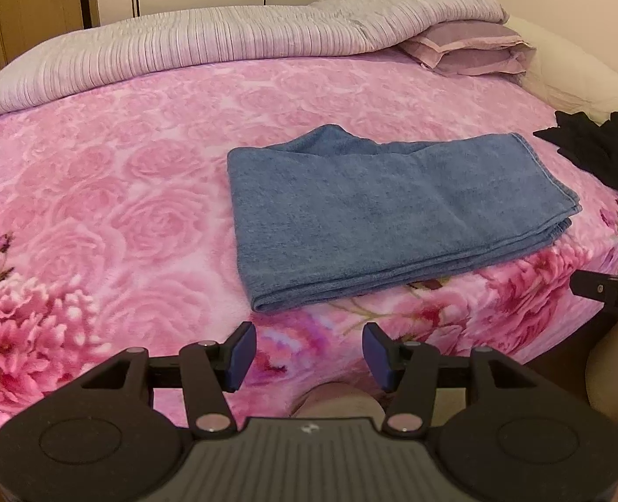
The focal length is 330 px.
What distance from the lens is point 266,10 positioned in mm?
908

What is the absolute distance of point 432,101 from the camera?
0.679m

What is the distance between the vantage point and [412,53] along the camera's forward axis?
917mm

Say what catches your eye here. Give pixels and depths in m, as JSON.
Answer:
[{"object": "folded towel", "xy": [386, 211], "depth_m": 0.355}]

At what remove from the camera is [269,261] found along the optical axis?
1.001 ft

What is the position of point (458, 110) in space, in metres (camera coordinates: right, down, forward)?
(0.344, -0.327, 0.665)

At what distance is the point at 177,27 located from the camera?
708 mm

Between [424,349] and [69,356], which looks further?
[69,356]

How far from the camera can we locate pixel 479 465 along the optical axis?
0.045 m

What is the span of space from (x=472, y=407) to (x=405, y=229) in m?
0.287

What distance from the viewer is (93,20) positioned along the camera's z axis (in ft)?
4.195

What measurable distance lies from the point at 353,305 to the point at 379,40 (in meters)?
0.867

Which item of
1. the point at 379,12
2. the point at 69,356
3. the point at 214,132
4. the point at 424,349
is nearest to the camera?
the point at 424,349

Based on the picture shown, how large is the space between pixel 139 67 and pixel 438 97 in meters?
0.759

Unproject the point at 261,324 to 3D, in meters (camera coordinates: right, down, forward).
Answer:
(-0.041, 0.063, 0.278)

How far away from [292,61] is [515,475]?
3.032 ft

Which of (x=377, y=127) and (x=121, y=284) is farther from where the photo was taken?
(x=377, y=127)

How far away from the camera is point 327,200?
1.198 ft
